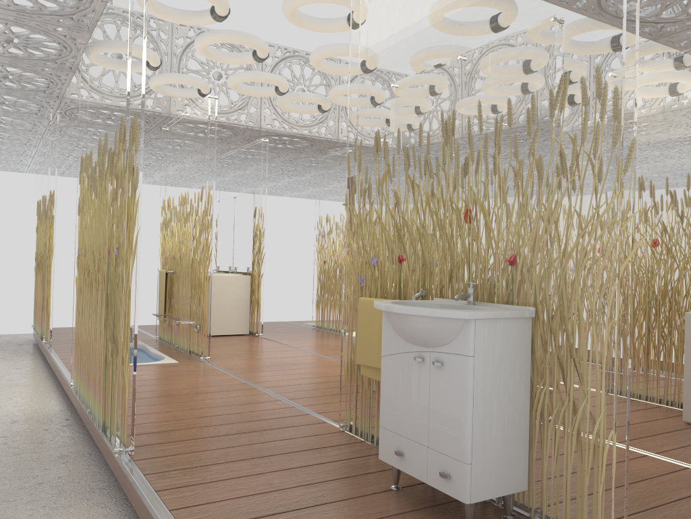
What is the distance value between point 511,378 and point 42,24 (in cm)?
449

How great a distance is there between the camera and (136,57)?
10.2 feet

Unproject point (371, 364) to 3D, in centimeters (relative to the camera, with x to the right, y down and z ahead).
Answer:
(13, 54, 306)

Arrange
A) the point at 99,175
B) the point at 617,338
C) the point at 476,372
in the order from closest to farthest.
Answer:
the point at 617,338 → the point at 476,372 → the point at 99,175

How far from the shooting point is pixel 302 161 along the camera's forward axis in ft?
34.8

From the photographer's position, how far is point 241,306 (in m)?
7.96

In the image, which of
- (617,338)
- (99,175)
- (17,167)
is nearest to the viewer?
(617,338)

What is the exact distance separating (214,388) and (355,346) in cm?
166

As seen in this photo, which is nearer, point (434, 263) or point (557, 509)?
point (557, 509)

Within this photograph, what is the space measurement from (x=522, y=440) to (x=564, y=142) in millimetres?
1140

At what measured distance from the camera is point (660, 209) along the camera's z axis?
4.49 metres

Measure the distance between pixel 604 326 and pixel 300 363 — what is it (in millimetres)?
4102

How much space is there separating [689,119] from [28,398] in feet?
18.0

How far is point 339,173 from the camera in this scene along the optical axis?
338 inches

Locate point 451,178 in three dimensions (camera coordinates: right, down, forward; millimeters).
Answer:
(486, -371, 2753)

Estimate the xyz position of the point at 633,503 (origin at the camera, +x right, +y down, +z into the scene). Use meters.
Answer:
(1.23, 1.04, 2.55)

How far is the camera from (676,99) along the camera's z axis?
4406 mm

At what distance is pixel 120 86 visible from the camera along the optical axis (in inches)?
122

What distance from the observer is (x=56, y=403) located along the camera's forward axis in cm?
469

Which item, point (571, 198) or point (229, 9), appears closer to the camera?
point (571, 198)

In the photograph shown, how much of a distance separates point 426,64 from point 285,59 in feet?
19.3

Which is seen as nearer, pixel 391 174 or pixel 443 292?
pixel 443 292

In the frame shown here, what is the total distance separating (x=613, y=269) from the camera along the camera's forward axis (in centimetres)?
203
